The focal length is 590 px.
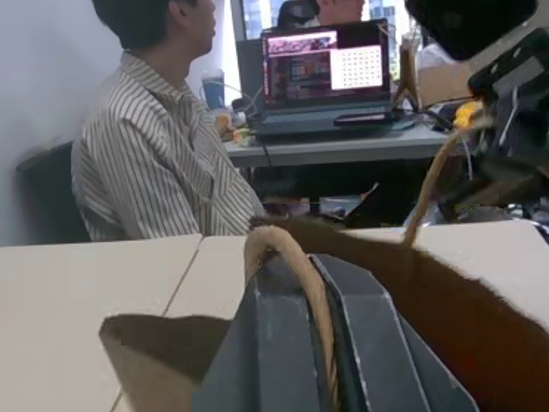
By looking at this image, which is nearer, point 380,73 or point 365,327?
point 365,327

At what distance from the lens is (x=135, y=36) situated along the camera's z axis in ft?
3.130

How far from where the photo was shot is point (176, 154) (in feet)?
3.163

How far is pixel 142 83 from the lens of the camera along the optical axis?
966 mm

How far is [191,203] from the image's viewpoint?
3.213 ft

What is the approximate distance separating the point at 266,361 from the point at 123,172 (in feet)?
2.920

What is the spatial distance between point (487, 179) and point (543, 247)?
0.536 meters

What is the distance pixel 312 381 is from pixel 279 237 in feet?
0.108

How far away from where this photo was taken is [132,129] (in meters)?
0.916

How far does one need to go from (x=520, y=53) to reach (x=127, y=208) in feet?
2.546

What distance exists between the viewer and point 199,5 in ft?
3.184

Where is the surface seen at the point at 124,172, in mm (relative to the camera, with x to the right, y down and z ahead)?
(-239, -54, 919)

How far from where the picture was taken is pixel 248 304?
3.01 inches

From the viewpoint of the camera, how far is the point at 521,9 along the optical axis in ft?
0.787

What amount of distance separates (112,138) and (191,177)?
0.146 metres

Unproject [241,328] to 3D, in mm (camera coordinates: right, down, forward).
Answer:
(-4, 16, 73)

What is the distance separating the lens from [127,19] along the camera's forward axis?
0.940m

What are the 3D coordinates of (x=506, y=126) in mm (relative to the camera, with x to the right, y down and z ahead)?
(85, -29, 220)

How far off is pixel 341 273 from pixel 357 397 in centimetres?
2.3
